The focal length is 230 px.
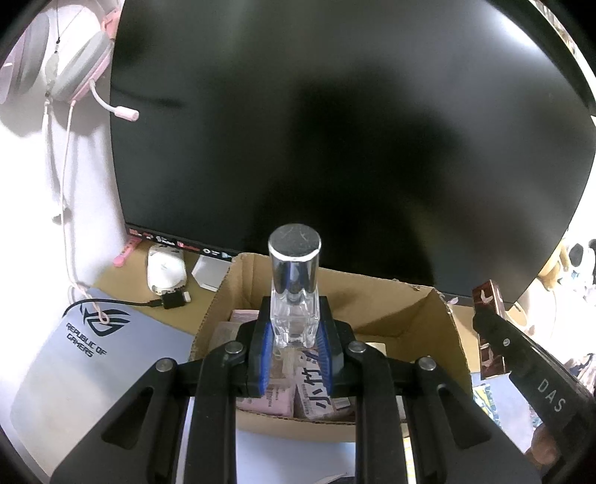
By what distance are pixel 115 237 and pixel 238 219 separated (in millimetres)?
310

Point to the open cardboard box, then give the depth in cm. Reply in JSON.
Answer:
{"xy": [440, 320], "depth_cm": 21.5}

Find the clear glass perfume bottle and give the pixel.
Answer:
(294, 313)

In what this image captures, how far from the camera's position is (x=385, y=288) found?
242 mm

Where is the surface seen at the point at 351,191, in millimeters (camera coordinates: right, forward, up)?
(47, 188, 45)

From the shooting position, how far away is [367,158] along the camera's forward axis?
0.550 ft

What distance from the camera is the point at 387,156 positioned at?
0.539 ft

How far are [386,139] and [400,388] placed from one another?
16.5 cm

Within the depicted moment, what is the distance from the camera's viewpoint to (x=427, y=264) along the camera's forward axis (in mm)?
225

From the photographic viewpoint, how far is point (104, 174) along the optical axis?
27.6cm

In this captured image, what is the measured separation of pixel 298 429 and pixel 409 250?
193 millimetres

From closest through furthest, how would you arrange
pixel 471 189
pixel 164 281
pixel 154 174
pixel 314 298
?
pixel 314 298 < pixel 471 189 < pixel 154 174 < pixel 164 281

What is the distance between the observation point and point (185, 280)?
0.314 metres

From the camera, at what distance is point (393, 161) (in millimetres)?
166

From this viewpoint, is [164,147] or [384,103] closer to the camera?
[384,103]

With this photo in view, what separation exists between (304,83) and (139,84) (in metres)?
0.152

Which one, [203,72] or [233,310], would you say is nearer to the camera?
[203,72]

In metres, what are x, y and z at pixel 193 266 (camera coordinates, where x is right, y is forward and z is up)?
(-0.169, 0.356, -0.036)

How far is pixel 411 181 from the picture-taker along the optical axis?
173mm
